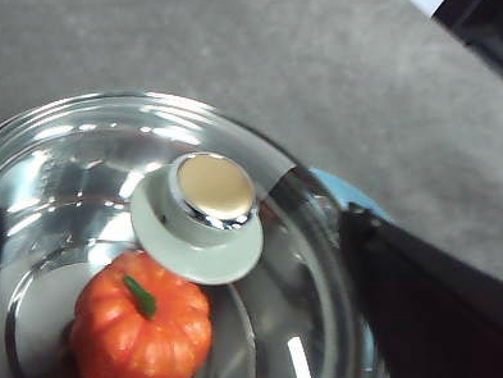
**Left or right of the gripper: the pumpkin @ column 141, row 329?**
left

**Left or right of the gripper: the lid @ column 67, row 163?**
left

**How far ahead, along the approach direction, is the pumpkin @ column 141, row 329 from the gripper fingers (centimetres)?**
14.0

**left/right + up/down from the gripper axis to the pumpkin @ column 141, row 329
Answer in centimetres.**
left: 1.8 and down: 15.3

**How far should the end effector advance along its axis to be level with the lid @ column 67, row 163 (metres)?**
0.227

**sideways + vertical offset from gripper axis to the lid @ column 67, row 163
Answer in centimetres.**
left: 7.0 and down: 9.5

